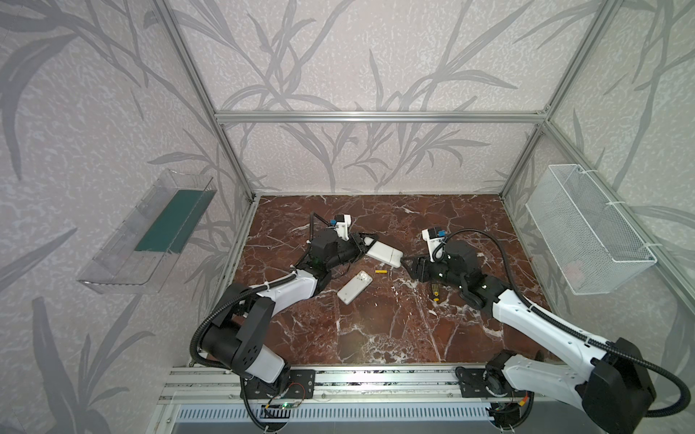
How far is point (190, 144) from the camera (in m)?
0.879
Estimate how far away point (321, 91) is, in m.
0.923
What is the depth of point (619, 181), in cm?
72.5
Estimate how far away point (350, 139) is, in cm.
107.7
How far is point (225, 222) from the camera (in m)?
1.102
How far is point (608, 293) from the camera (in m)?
0.729
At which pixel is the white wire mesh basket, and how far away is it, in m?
(592, 245), 0.653 m
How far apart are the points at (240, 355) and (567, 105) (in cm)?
118.1
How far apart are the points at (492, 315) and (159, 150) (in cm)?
95.7
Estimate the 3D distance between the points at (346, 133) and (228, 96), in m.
0.428
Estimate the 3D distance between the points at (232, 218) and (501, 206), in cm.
119.8
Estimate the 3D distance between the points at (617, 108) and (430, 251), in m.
0.647
